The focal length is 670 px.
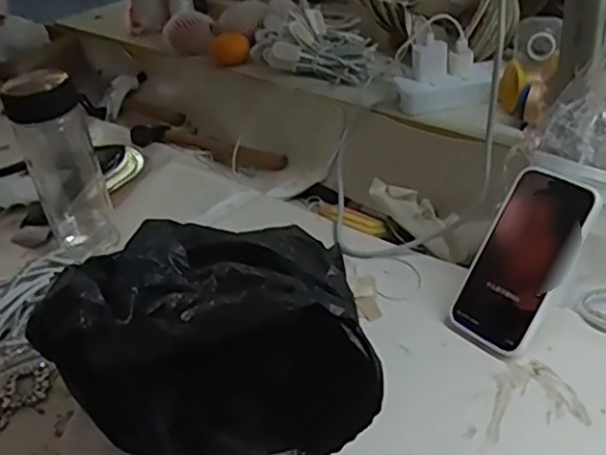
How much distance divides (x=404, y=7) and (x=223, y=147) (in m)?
0.352

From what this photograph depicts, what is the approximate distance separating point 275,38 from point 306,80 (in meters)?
0.093

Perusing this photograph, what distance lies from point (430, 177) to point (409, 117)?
0.086 m

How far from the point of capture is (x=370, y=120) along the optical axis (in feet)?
2.971

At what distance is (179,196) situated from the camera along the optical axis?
37.87 inches

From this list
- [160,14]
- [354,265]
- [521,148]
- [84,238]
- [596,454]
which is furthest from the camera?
[160,14]

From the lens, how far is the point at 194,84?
1.221 m

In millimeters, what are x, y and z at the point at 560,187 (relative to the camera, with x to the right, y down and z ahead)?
(234, -36, 616)

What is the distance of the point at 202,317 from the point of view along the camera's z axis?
1.425 feet

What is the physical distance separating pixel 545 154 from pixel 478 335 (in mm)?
182

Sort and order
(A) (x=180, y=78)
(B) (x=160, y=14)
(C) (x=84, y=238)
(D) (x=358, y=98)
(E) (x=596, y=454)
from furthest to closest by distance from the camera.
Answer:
(B) (x=160, y=14) → (A) (x=180, y=78) → (D) (x=358, y=98) → (C) (x=84, y=238) → (E) (x=596, y=454)

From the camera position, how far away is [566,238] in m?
0.599

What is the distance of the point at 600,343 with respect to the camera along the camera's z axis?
0.616 m

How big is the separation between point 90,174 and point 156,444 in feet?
1.665

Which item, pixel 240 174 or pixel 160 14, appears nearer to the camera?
pixel 240 174

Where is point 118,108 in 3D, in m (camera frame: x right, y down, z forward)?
(-0.361, -0.233, 1.308)

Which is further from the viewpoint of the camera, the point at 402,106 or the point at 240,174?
the point at 240,174

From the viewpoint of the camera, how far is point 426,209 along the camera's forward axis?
843 mm

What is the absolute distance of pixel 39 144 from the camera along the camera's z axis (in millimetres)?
805

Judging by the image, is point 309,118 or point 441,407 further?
point 309,118

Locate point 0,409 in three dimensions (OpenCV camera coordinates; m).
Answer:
(-0.281, 0.169, 0.620)

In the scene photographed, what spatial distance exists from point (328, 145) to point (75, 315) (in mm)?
577

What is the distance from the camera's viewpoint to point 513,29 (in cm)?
91.8
